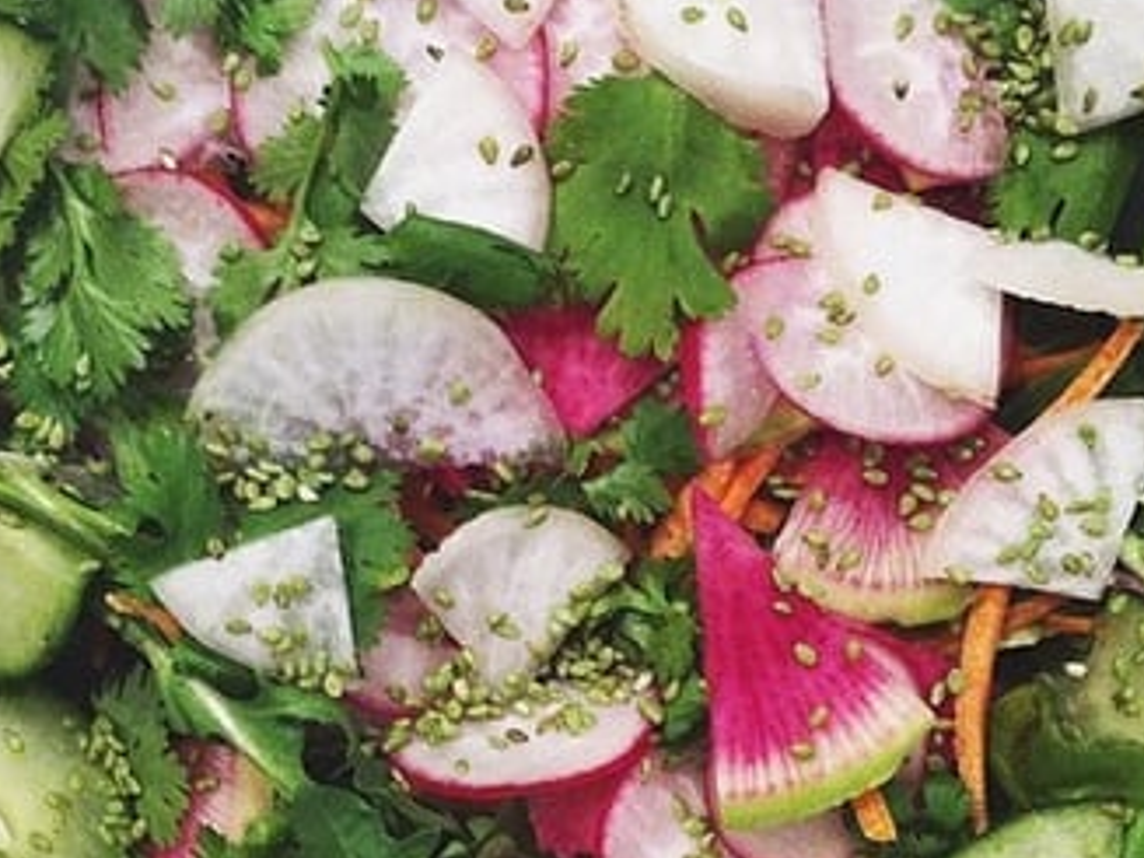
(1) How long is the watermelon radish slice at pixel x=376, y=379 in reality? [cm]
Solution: 4.1 cm
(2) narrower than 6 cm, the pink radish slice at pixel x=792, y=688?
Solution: yes
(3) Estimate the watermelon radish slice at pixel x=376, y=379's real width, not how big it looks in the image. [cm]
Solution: 2.0 cm
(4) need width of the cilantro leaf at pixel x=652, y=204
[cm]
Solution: 2.6 cm
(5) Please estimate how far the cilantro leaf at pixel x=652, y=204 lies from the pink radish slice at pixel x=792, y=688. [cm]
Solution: 6.1 cm
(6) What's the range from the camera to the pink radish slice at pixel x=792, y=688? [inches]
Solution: 19.1 in
